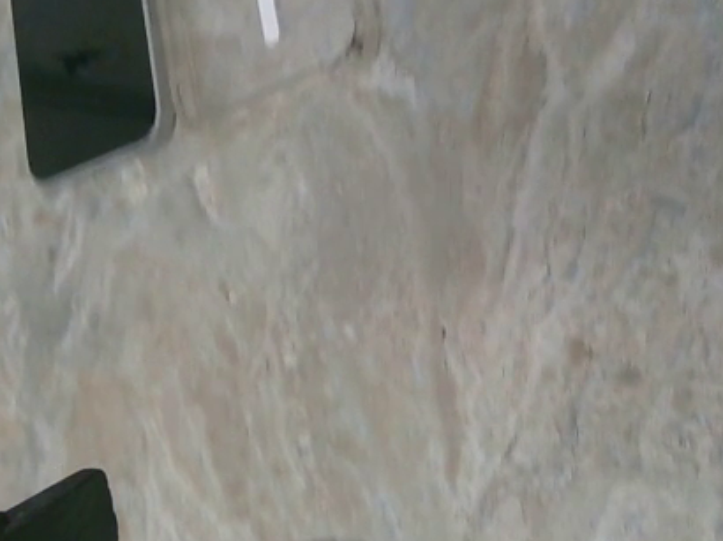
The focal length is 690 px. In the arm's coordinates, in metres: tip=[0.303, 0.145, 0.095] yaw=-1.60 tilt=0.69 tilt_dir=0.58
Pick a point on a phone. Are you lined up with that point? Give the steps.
Phone: at (87, 46)
Where the gripper would land if lowered vertically: (599, 424)
Gap right in the image ≈ -0.183 m
Gap up in the image ≈ 0.128 m
Image right, in the arm's axes = (cos(yaw), sin(yaw)) = (cos(-1.60), sin(-1.60)) = (-0.029, -1.000)
Image up, in the arm's axes = (-sin(yaw), cos(yaw)) = (1.000, -0.029)
Move = gap right · image right + gap up · image up = -0.183 · (-0.029, -1.000) + 0.128 · (1.000, -0.029) = (0.133, 0.179) m
Goal = tip + move = (0.303, 0.145) + (0.133, 0.179) = (0.436, 0.324) m
Length of the move = √(0.133² + 0.179²) = 0.223 m
Lined up (within 0.02 m)? 0.223 ≥ 0.02, so no
